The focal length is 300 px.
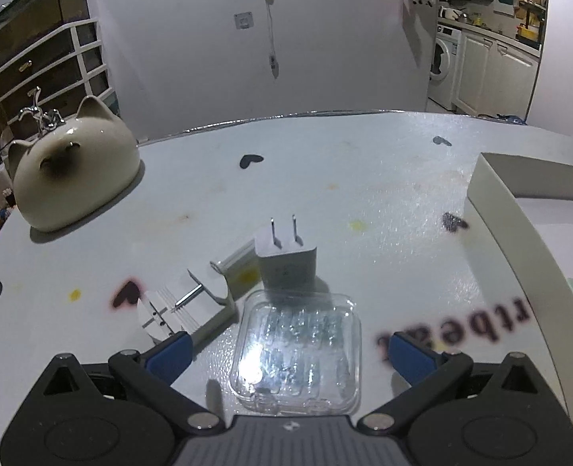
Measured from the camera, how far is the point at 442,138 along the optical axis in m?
0.361

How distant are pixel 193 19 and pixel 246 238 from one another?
893mm

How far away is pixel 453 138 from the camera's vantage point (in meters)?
0.362

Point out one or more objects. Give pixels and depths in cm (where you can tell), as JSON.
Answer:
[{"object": "white plug adapter", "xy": [285, 258], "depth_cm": 17.1}, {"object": "clear plastic case", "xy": [297, 355]}]

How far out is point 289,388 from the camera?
0.503ft

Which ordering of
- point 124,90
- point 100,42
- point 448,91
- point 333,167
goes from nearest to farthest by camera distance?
point 333,167
point 100,42
point 124,90
point 448,91

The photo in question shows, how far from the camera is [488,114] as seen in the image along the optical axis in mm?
1792

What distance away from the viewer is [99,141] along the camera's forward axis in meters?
0.266

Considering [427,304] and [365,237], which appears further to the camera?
[365,237]

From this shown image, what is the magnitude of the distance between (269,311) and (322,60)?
94.0 centimetres

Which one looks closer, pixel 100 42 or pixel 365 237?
pixel 365 237

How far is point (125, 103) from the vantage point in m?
0.865

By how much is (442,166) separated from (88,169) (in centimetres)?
39.6

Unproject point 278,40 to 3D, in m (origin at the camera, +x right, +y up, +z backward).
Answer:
(-0.027, 0.625, -0.816)

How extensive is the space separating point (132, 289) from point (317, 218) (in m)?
0.166

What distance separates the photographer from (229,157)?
0.341m

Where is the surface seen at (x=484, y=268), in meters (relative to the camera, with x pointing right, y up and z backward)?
(0.163, -0.025, -0.204)

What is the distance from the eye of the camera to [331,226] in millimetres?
247
